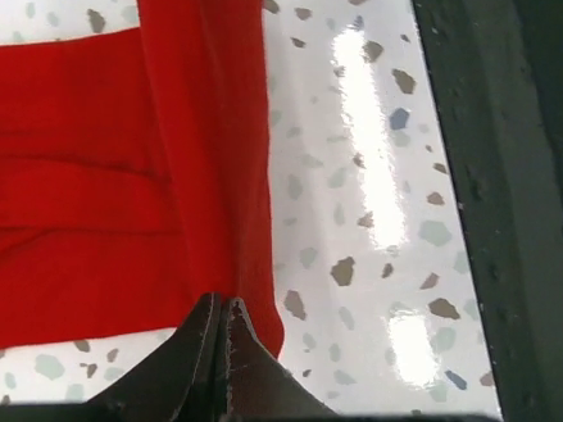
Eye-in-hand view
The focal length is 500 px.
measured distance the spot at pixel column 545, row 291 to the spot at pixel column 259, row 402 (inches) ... 12.0
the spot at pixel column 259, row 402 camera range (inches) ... 2.9
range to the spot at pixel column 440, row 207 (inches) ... 13.2
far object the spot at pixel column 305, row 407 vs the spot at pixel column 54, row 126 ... spot at pixel column 54, row 126
